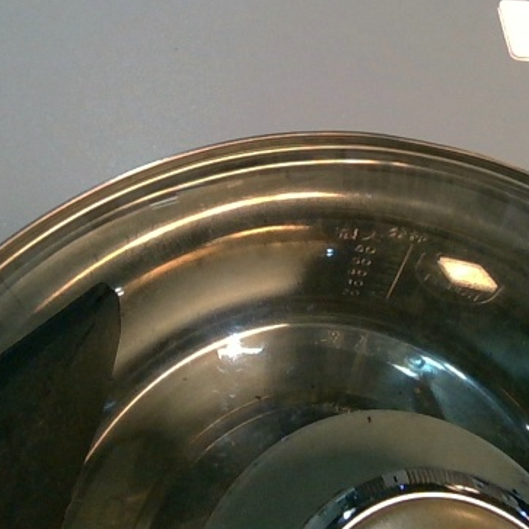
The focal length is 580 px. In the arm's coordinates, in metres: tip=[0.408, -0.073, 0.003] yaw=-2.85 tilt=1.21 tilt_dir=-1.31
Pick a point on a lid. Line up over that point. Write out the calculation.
Lid: at (347, 222)
Going straight down, the gripper lands at: (281, 509)
Gap right in the picture ≈ 0.010 m
Gap up in the picture ≈ 0.057 m
Picture right, in the arm's axes = (cos(yaw), sin(yaw)) = (cos(-2.85), sin(-2.85)) = (-0.958, -0.287)
Picture up, in the arm's axes = (-sin(yaw), cos(yaw)) = (0.287, -0.958)
Move = gap right * picture right + gap up * picture up = 0.010 * (-0.958, -0.287) + 0.057 * (0.287, -0.958) = (0.007, -0.057) m
Target = tip + move = (0.408, -0.073) + (0.007, -0.057) = (0.415, -0.130) m
Length of the move = sqrt(0.007^2 + (-0.057)^2) = 0.057 m
Already lined up (within 0.02 m)? 0.057 >= 0.02, so no
